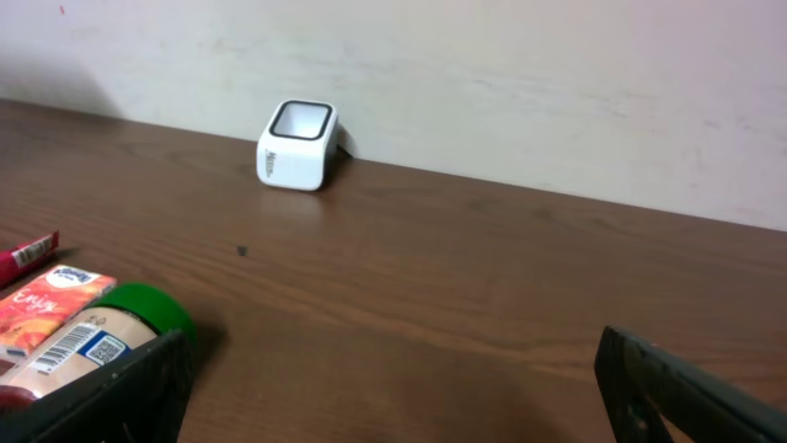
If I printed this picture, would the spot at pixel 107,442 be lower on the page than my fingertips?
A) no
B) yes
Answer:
B
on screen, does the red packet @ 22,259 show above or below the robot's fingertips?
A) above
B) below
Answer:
A
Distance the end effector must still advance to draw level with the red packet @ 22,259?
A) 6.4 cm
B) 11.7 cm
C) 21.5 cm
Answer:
C
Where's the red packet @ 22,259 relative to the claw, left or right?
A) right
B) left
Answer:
B
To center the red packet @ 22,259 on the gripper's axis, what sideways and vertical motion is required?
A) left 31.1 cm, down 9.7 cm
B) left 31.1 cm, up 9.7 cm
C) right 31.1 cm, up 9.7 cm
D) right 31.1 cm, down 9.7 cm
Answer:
A
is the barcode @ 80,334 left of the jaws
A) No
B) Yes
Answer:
B
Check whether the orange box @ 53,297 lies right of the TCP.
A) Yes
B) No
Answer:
B
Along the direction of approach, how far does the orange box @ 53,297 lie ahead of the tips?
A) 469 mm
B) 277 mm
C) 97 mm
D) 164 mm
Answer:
D
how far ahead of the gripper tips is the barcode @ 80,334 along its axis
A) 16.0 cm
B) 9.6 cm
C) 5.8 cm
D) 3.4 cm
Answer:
B
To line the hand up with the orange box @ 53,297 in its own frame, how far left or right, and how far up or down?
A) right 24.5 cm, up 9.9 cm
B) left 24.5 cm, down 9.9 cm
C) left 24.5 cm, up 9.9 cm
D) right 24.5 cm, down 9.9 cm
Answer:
B
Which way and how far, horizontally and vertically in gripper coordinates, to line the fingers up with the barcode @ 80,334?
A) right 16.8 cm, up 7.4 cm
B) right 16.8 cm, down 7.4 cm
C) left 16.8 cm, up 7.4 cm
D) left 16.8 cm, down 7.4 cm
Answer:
D
